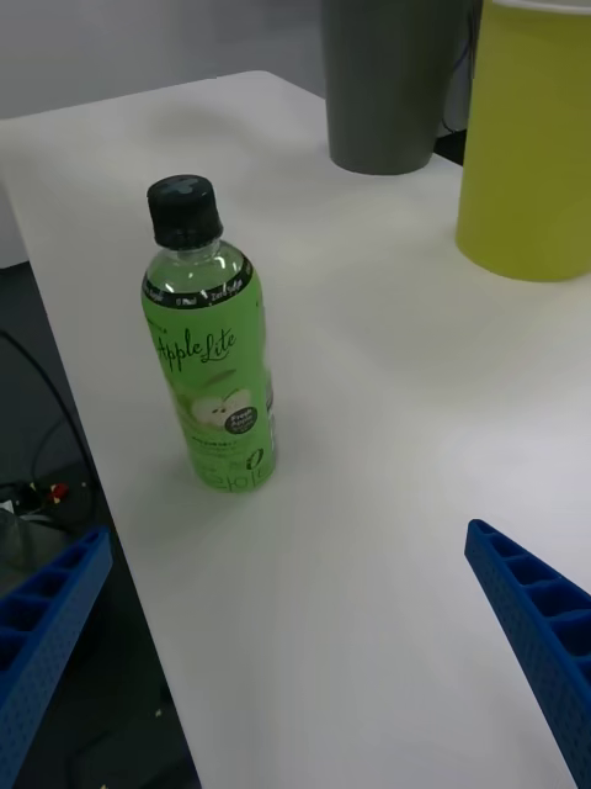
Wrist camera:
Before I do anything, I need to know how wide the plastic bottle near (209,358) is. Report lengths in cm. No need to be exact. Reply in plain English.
To fit around the plastic bottle near (209,358), the fingers should spread 6 cm.

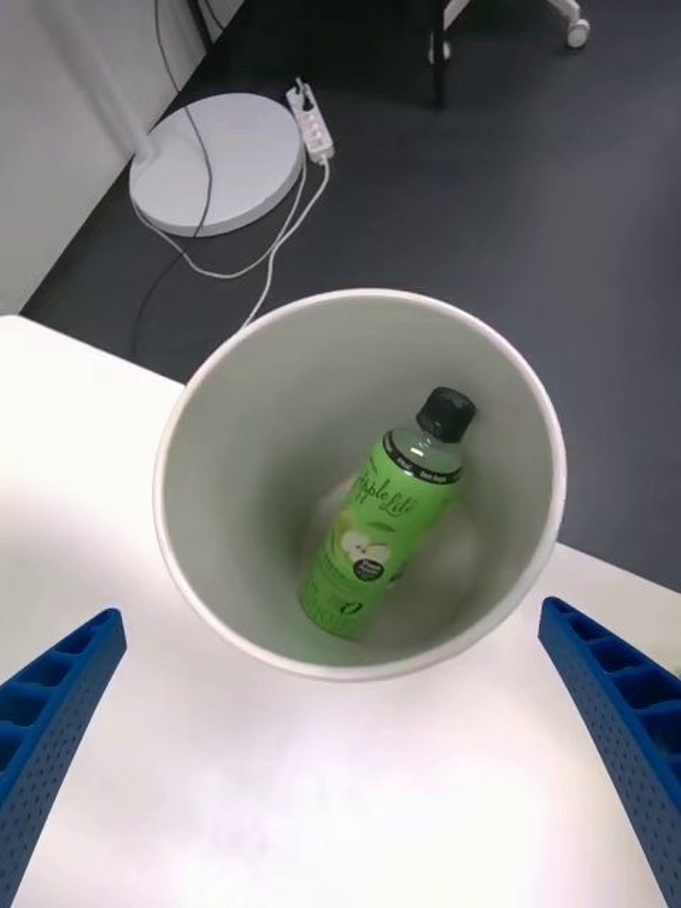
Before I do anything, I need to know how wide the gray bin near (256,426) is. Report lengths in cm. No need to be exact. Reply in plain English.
To fit around the gray bin near (256,426), the fingers should spread 20 cm.

